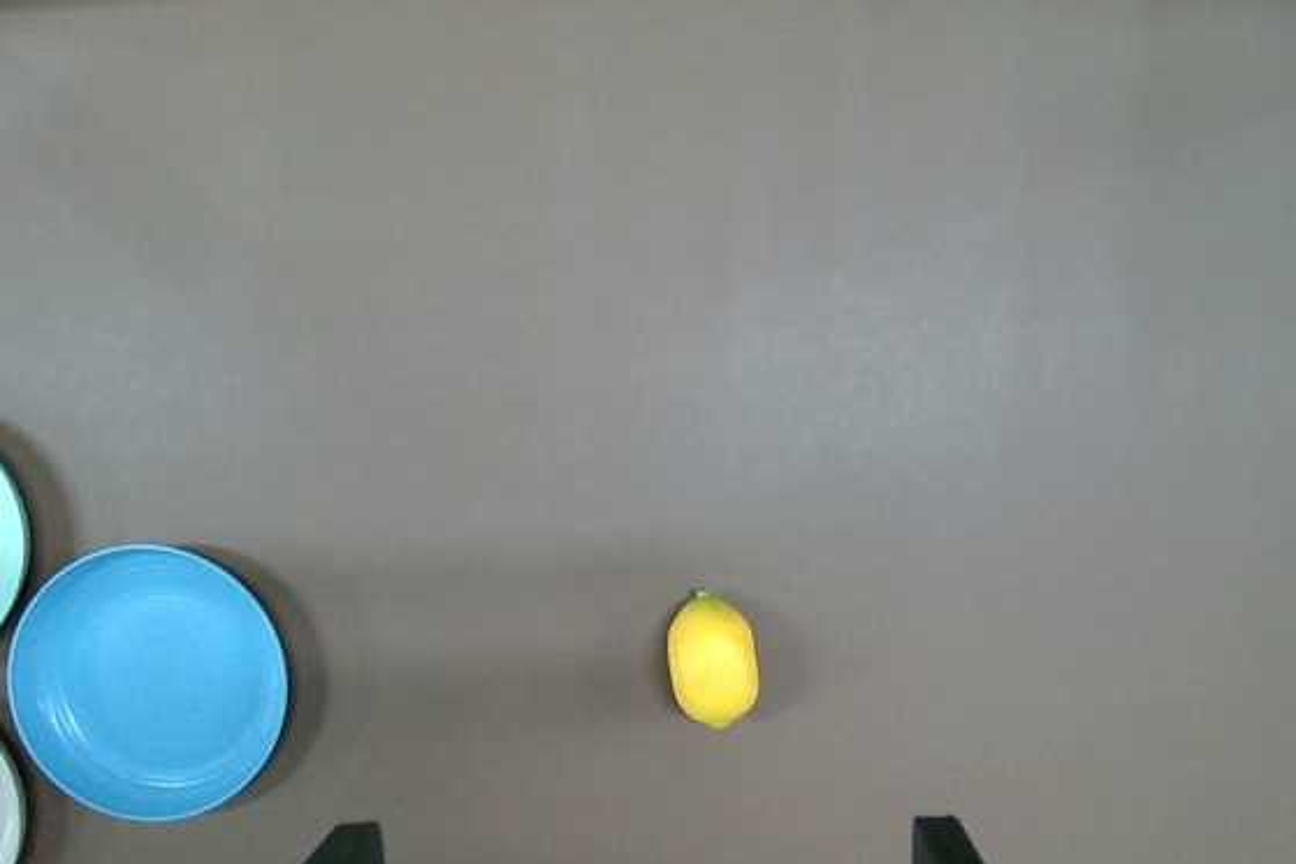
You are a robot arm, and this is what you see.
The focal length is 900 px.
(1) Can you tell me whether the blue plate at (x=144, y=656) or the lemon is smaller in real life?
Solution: the lemon
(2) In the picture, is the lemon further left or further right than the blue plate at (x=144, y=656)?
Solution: right
